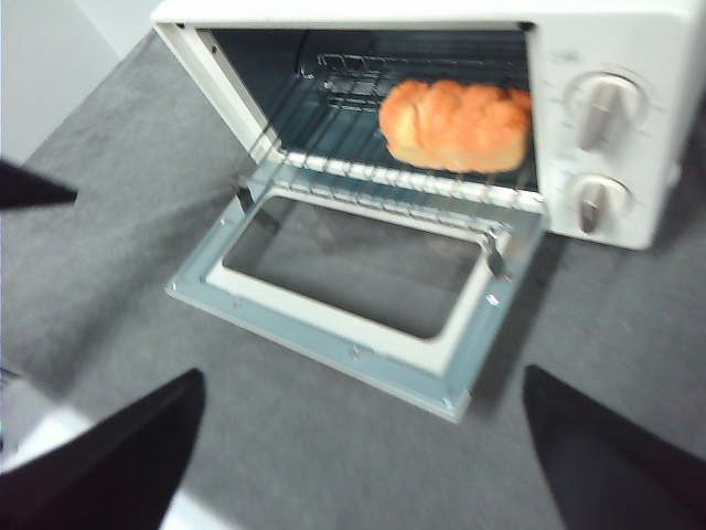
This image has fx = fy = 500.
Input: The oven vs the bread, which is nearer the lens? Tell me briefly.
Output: The bread, it seems.
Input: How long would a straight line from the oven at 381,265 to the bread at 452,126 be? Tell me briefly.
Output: The distance is about 0.149 m.
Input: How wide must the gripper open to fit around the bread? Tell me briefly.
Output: Probably around 0.060 m.
